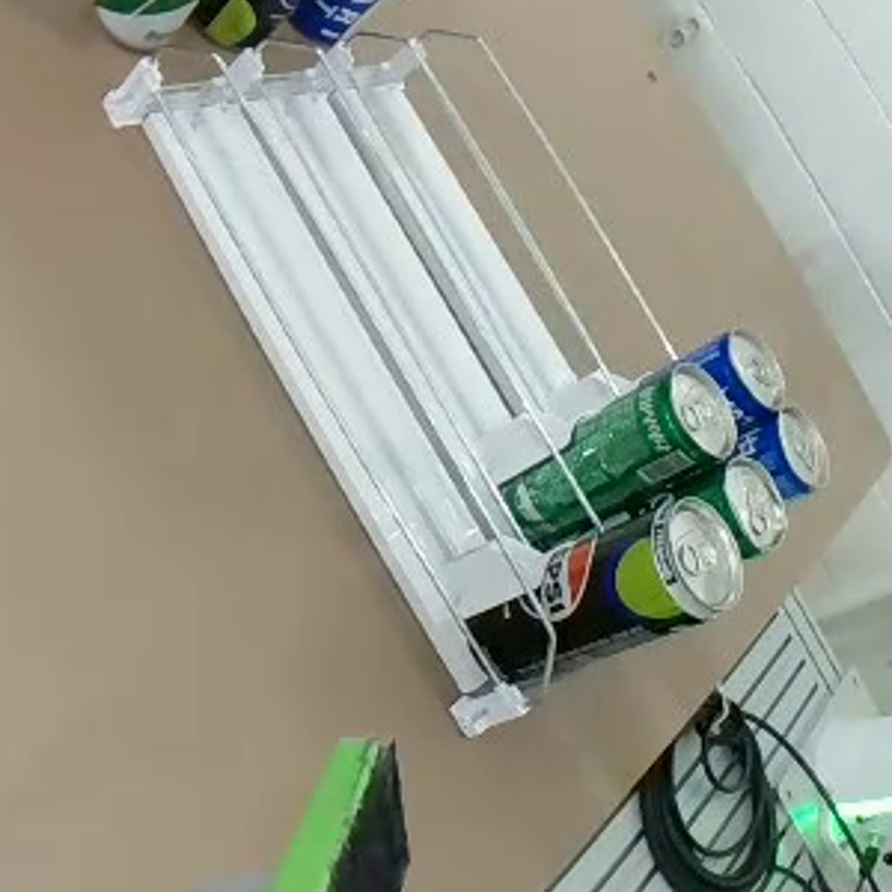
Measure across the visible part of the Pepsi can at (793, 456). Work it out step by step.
True span ≈ 4.8 cm
Endpoints: (761, 424), (820, 483)
Span in pixels = √((820 - 761)² + (483 - 424)²) = 83 px
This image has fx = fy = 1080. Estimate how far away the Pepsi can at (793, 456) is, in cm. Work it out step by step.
Depth = focal length × true span / span in pixels = 1080 × 4.8 / 83 = 62.5 cm
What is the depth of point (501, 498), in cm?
58.1
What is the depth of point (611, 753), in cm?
58.9
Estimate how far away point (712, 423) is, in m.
0.52
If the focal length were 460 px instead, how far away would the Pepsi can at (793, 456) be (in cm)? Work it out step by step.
Depth = focal length × true span / span in pixels = 460 × 4.8 / 83 = 26.6 cm
